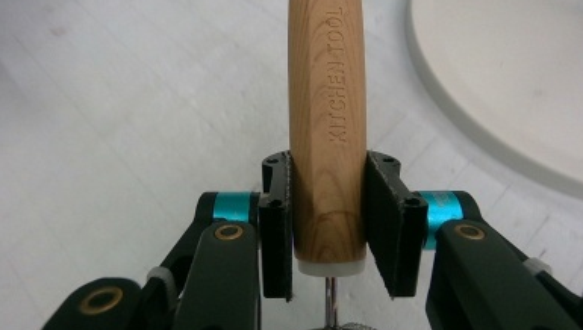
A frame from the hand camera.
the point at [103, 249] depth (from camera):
158 mm.
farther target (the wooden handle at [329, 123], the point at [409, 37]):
The point at [409, 37].
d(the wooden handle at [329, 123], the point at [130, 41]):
182 mm.
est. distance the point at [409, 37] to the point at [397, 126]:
55 mm.
